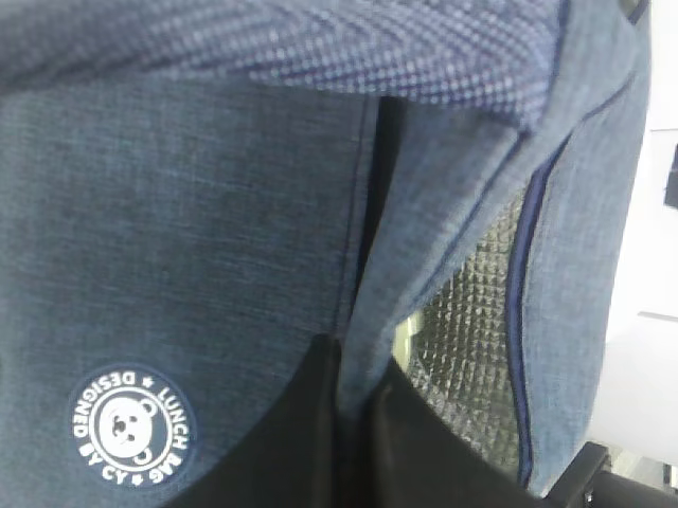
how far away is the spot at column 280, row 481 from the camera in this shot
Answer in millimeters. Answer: Approximately 66 mm.
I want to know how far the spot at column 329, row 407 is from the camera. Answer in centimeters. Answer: Approximately 8.7 cm.
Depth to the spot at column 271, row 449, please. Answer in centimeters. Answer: Approximately 7.4 cm.
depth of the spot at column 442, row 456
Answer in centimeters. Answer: Approximately 7.3 cm.
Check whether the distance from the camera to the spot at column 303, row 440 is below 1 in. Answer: Nope.
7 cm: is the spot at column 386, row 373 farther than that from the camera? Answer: Yep.
